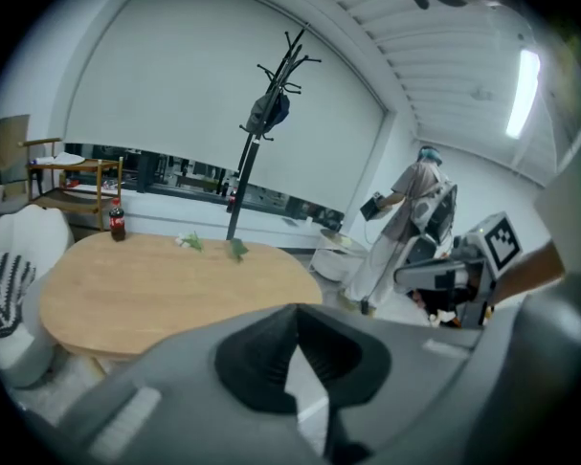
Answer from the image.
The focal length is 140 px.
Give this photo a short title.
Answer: Room seen from a robot gripper
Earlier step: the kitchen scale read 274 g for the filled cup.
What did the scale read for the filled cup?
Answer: The scale read 274 g.
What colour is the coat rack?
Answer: Black
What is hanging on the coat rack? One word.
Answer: Cap
what is distance of the surface at (324,190) to the camera
[metres]
Answer: 1.84
From where the camera stands, is the surface at (310,200) or the surface at (290,146) closer?
Answer: surface at (290,146)
Please tell me whether the surface at (206,212) or the tabletop near (169,287) is farther from the camera.
Answer: surface at (206,212)
